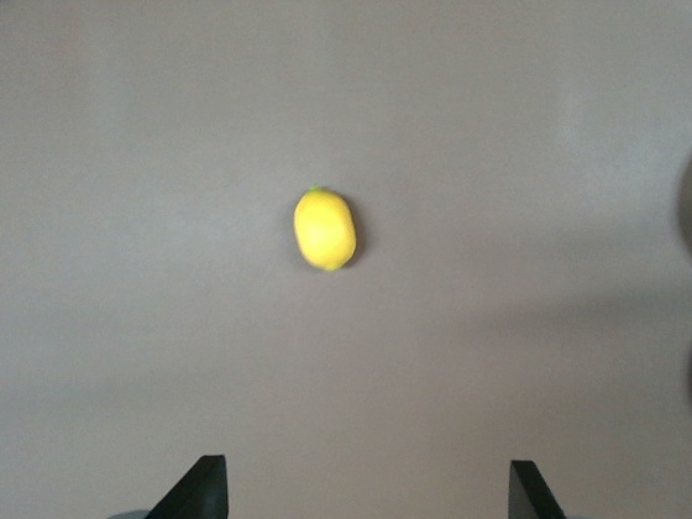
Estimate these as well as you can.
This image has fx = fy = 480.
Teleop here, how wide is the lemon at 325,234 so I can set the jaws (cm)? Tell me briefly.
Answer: About 6.2 cm, judging by the image.
